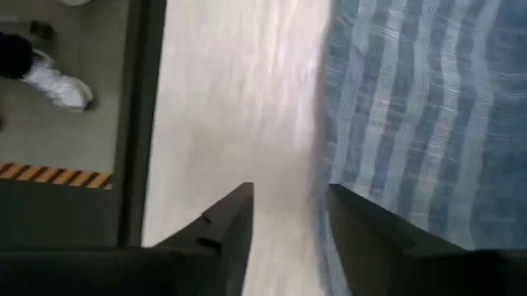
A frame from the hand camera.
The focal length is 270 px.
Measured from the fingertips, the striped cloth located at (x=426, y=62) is 10.4 cm away.
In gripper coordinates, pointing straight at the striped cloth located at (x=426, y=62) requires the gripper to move up.
